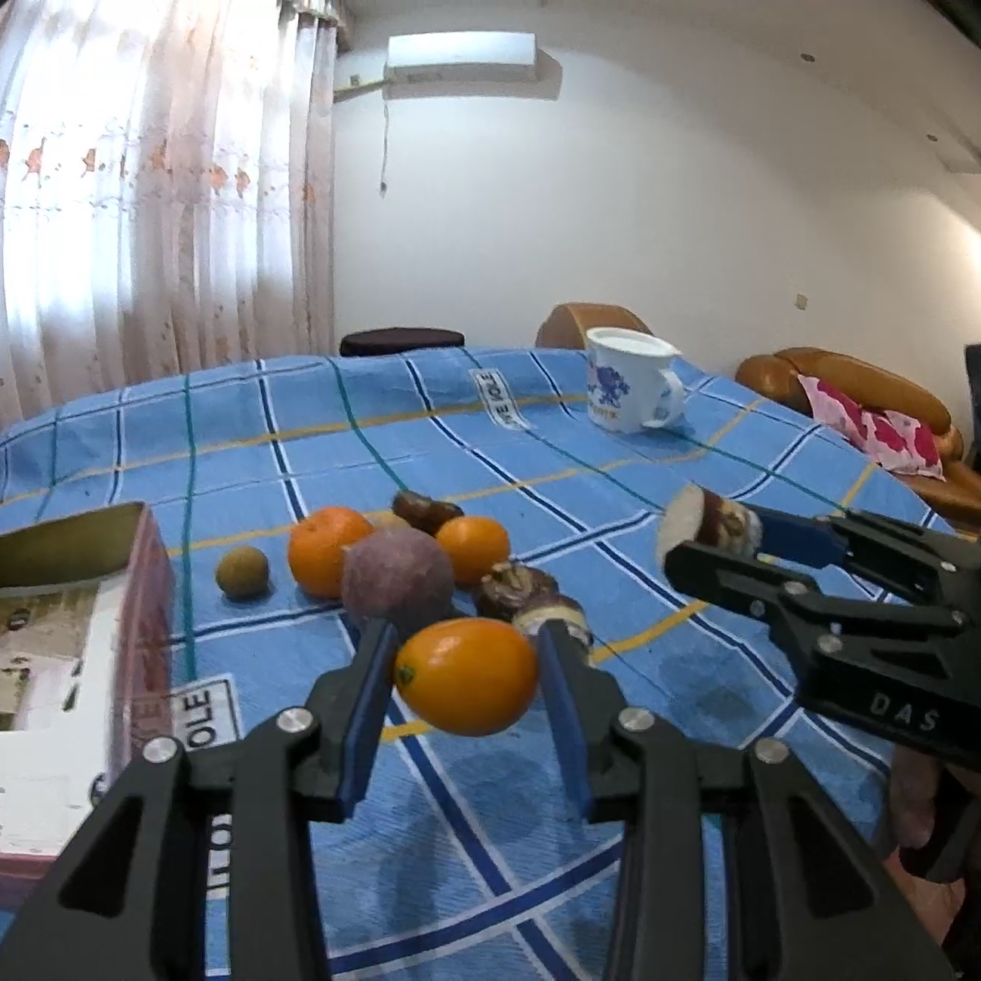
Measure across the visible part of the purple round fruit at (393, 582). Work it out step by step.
True span ≈ 4.8 cm
Edge pixels: (343, 607), (447, 556)
Span in the image = √((447 − 343)² + (607 − 556)²) = 116 px
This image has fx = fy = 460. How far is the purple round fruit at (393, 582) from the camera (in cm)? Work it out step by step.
Depth = focal length × true span ÷ span in the image = 460 × 4.8 ÷ 116 = 19.0 cm
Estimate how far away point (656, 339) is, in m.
0.46
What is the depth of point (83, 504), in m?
0.29
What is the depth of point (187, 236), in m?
1.11
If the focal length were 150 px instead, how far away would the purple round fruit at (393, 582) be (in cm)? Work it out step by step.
Depth = focal length × true span ÷ span in the image = 150 × 4.8 ÷ 116 = 6.2 cm
